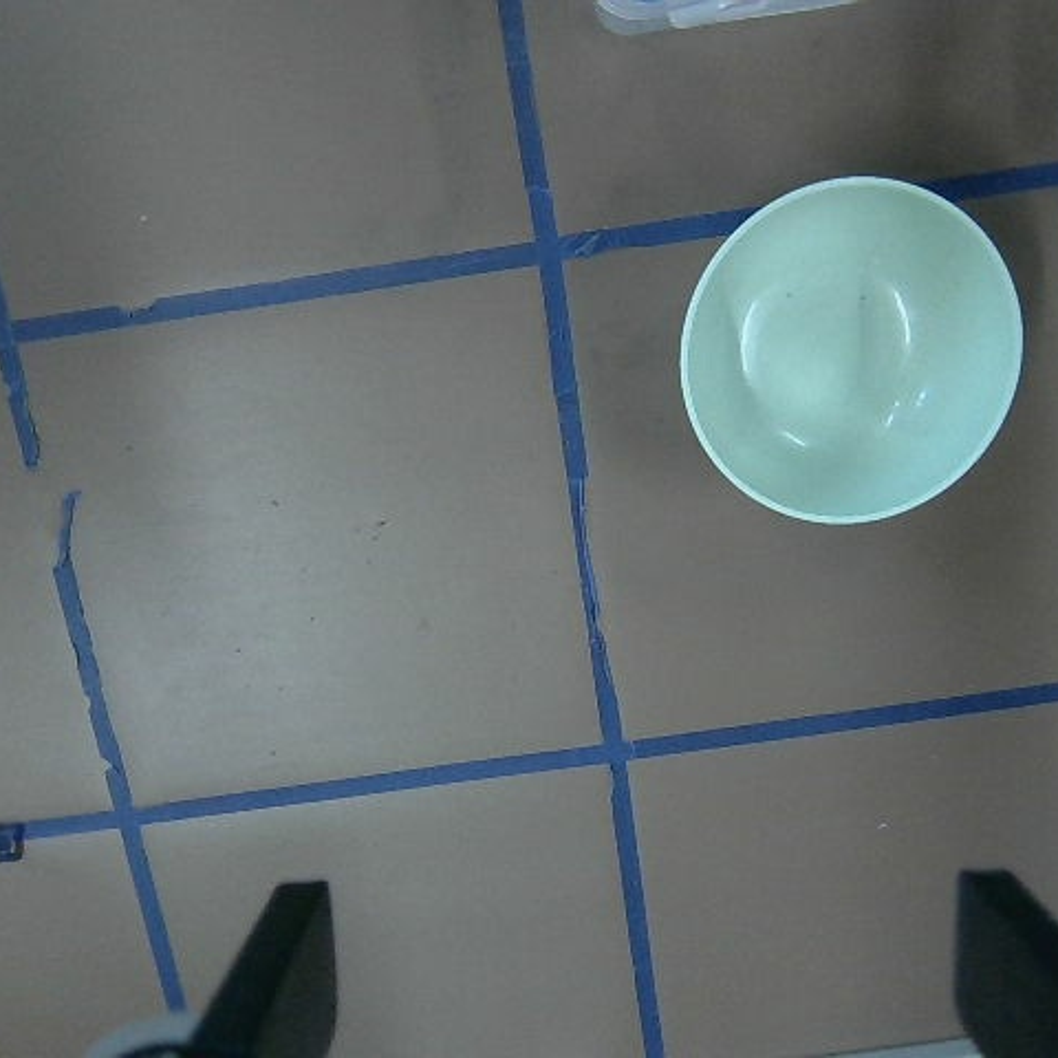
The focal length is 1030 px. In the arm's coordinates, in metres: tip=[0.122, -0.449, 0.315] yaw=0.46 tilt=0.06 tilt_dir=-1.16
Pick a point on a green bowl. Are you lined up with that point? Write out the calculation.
Green bowl: pixel (854, 336)
Going straight down, the gripper lands at: (591, 537)
Offset right in the image ≈ 0.118 m
Offset up in the image ≈ 0.090 m
Image right, in the arm's axes = (cos(yaw), sin(yaw)) = (cos(0.46), sin(0.46)) = (0.896, 0.444)
Image up, in the arm's axes = (-sin(yaw), cos(yaw)) = (-0.444, 0.896)
Move = offset right * image right + offset up * image up = 0.118 * (0.896, 0.444) + 0.090 * (-0.444, 0.896) = (0.066, 0.133) m
New position = tip + move = (0.122, -0.449) + (0.066, 0.133) = (0.188, -0.316) m
Length of the move = sqrt(0.066^2 + 0.133^2) = 0.148 m
Lined up (within 0.02 m)? 0.148 >= 0.02, so no
